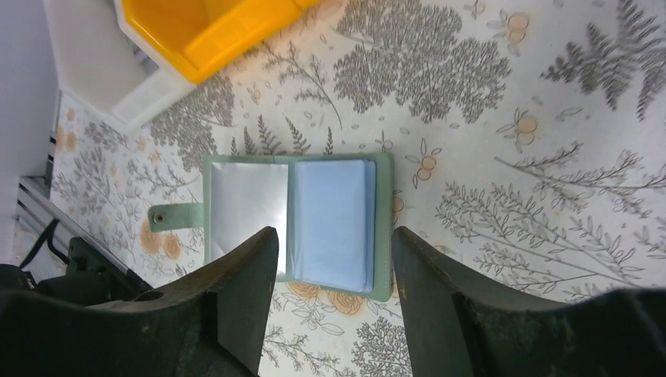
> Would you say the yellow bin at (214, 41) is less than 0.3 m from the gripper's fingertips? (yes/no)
yes
